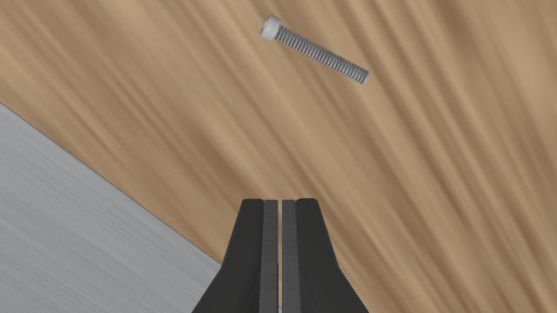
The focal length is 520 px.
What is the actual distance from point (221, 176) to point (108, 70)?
0.105 ft

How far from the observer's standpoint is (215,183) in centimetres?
11.4

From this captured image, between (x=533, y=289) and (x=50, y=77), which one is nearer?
(x=50, y=77)

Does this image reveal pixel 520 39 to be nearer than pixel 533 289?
Yes

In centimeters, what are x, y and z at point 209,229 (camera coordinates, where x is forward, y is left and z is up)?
(11.9, 1.6, -1.7)

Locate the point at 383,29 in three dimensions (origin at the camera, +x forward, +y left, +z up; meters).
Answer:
(0.100, -0.020, 0.024)

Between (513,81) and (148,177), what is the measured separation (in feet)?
0.260

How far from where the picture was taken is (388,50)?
0.101 m

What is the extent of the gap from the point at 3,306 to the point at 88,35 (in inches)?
2.90

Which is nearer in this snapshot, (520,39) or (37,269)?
(520,39)

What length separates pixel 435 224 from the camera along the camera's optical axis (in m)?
0.120

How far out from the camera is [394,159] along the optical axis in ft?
0.369

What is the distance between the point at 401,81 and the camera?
0.104 metres

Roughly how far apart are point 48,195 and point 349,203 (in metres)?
0.067

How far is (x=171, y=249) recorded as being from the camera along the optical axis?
12.1 cm

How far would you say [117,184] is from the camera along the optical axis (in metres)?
0.113

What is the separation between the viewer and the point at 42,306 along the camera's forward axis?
12.7cm
